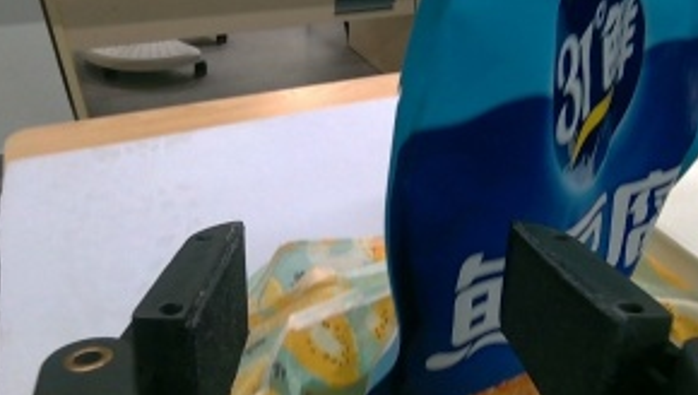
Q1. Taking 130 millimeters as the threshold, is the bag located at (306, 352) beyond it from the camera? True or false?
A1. true

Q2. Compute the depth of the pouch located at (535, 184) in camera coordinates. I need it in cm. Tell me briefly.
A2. Seen from the camera, the pouch located at (535, 184) lies at a depth of 15 centimeters.

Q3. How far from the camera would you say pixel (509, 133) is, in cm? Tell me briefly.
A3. Pixel (509, 133) is at a depth of 14 centimeters.

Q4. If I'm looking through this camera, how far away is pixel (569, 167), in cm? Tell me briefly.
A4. The estimated depth of pixel (569, 167) from the camera is 16 centimeters.

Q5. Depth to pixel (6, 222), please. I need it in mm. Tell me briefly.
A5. The depth of pixel (6, 222) is 372 millimeters.

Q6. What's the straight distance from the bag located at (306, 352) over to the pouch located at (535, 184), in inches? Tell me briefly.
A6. The distance from the bag located at (306, 352) to the pouch located at (535, 184) is 4 inches.

